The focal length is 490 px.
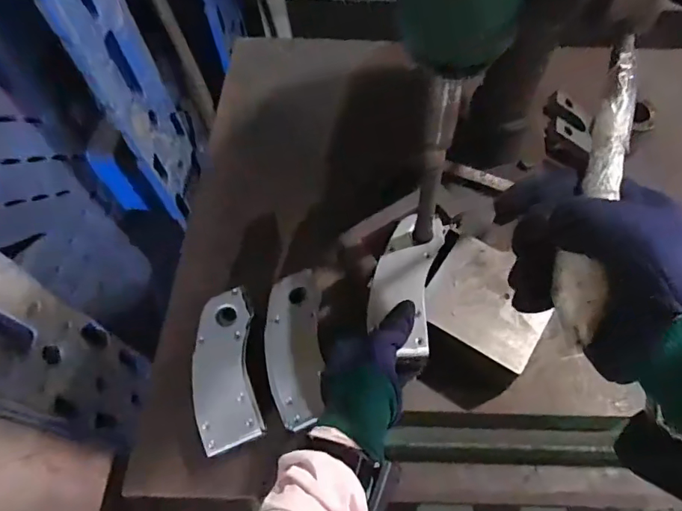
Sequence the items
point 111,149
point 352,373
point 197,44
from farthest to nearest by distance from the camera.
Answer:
point 197,44 → point 111,149 → point 352,373

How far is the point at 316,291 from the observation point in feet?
1.971

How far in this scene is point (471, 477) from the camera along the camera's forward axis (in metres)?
0.552

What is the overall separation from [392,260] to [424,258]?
0.035m

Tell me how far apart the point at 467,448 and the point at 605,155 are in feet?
1.348

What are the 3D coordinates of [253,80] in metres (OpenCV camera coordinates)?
(-0.138, -0.288, 0.829)

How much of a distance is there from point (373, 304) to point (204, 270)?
30.3cm

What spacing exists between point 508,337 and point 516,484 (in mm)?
194

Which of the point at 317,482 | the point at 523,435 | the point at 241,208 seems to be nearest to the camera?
the point at 317,482

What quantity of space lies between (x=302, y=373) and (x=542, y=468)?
303 mm

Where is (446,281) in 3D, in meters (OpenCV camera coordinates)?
(0.117, 0.029, 0.517)

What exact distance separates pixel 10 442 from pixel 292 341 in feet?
2.097

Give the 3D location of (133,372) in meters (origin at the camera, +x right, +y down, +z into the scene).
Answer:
(-0.355, 0.205, 0.886)

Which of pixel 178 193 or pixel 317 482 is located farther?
pixel 178 193

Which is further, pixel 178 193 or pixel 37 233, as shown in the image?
pixel 178 193

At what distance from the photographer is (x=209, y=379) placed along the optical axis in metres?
0.562

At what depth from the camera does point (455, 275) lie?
52.2 centimetres

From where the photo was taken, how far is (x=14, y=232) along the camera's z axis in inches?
29.86

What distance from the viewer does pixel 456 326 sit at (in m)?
0.491

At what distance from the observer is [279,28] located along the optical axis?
143.9 cm

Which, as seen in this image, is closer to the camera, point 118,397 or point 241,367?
point 241,367

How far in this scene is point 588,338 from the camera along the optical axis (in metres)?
0.252

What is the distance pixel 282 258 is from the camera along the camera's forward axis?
0.723 meters
